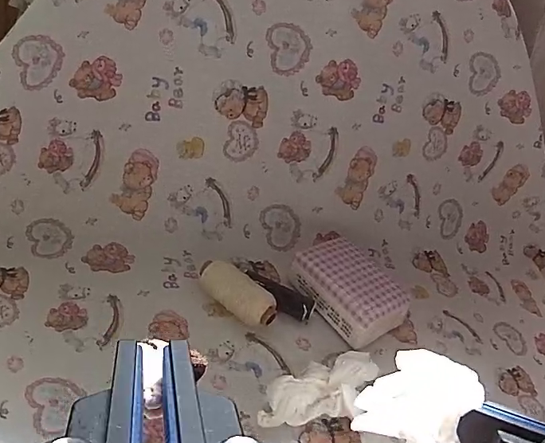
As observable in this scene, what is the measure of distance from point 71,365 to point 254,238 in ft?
0.558

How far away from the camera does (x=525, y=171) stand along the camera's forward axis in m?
0.413

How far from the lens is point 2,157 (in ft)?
0.927

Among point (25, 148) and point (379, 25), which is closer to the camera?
point (25, 148)

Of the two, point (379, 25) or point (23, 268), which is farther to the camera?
point (379, 25)

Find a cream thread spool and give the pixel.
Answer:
(234,293)

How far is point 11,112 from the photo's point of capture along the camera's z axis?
0.873 ft

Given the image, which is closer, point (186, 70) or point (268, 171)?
point (186, 70)

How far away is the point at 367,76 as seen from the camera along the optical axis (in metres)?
0.343

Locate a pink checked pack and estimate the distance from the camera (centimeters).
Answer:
[350, 293], 30.3 centimeters

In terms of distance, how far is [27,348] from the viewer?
0.757ft

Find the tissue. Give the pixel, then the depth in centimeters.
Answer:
[421,397], 20.8 centimeters

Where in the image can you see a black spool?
[282, 297]

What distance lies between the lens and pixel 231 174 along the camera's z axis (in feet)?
1.132

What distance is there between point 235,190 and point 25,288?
161mm

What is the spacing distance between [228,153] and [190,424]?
26.5 centimetres

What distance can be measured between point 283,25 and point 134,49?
0.101 m

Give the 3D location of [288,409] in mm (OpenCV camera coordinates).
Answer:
(11, 94, 236)

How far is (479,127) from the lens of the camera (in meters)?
0.389

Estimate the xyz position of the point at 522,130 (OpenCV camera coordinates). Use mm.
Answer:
(225, -77, 388)

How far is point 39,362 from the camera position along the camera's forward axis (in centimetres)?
22.6
